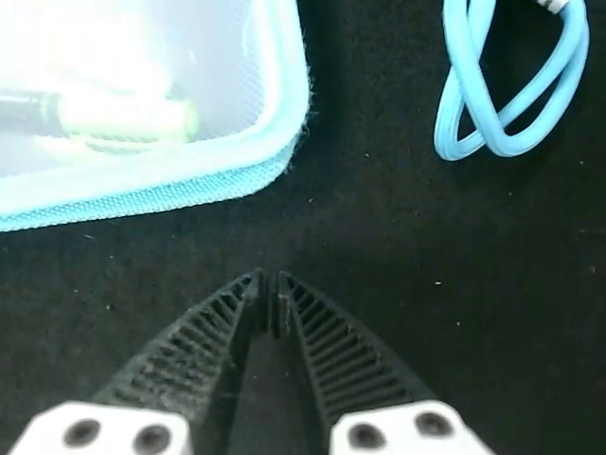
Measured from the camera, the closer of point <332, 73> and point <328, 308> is point <328, 308>.
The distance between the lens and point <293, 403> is 0.139m.
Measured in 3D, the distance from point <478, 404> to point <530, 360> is 0.022m.
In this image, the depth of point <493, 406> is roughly 0.137m.
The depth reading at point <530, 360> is 0.138m.
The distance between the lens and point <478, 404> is 0.137m.
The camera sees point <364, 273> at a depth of 0.141m.
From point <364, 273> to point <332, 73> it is 0.068m.
